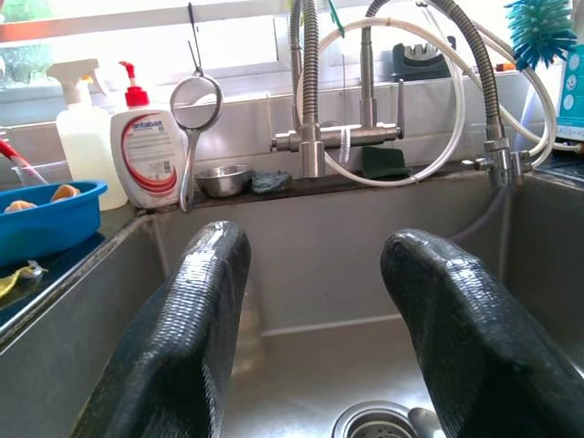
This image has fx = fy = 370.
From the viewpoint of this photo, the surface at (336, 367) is 50.4 centimetres away.
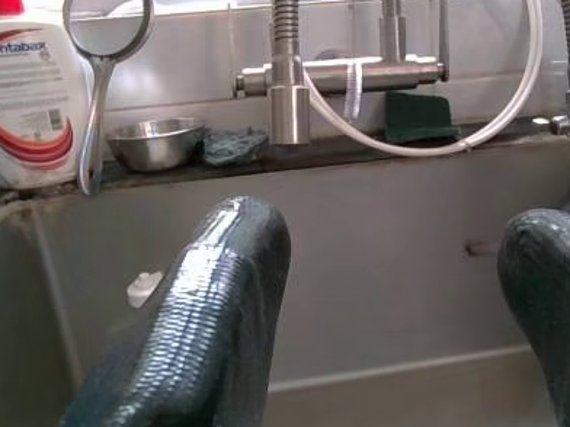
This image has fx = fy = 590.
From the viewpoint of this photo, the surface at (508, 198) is 52.4 centimetres away.
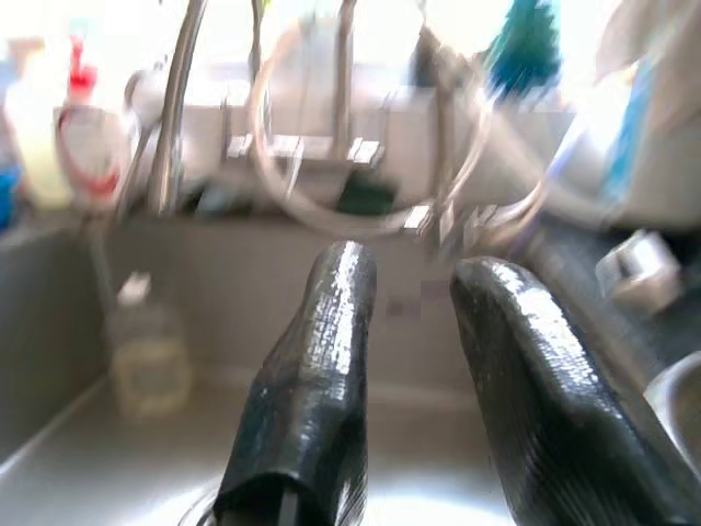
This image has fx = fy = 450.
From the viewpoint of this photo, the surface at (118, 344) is 52.2 centimetres away.
